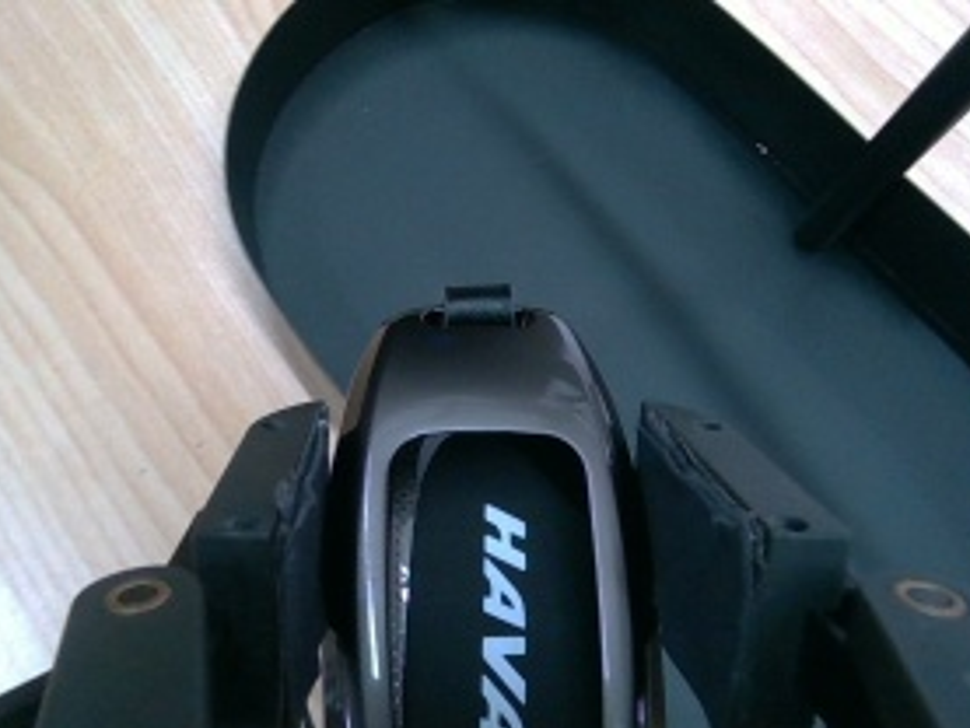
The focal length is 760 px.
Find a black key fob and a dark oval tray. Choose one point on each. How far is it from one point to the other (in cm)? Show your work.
Black key fob: pixel (488, 656), depth ≈ 7.9 cm
Dark oval tray: pixel (477, 145), depth ≈ 24.2 cm
Offset in the image plane ≈ 11.3 cm
Depth offset = 24.2 − 7.9 = 16.3 cm
Straight-line distance = √(offset in the image plane² + depth offset²) = √(11.3² + 16.3²) = 19.8 cm
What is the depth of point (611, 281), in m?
0.229
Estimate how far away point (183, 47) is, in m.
0.258
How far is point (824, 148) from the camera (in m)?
0.214
